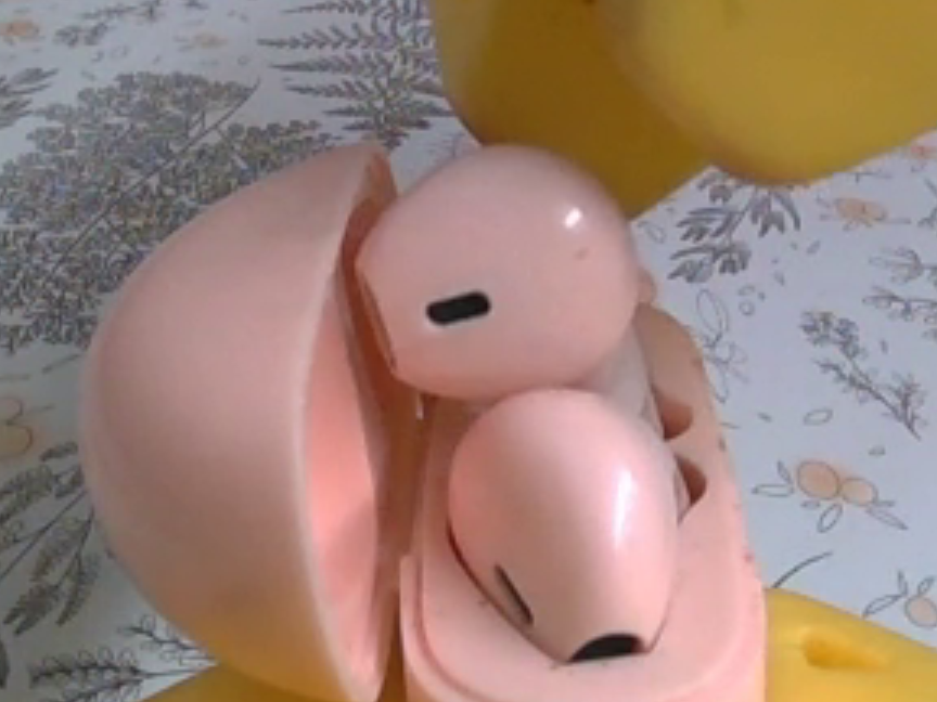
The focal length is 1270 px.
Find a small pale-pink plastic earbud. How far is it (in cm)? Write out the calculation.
Pixel: (564, 489)
Edge pixels: (564, 388), (564, 661)
Span in the image = 661 − 388 = 273 px
True span ≈ 1.4 cm
Depth = focal length × true span / span in the image = 1270 × 1.4 / 273 = 6.5 cm
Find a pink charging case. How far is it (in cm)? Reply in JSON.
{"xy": [261, 466], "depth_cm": 6.0}
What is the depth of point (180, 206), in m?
0.376
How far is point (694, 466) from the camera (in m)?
0.076
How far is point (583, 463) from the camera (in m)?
0.064
